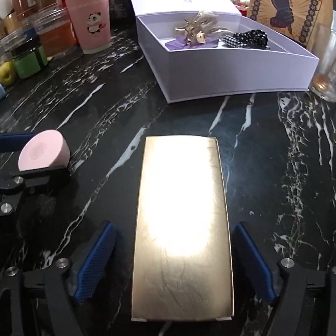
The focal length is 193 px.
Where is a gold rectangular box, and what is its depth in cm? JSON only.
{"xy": [182, 226], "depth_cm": 9.7}
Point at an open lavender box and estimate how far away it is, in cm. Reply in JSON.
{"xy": [229, 73], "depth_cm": 18.0}
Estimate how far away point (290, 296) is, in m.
0.05
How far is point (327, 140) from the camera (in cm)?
17.0
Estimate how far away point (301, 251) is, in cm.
10.9
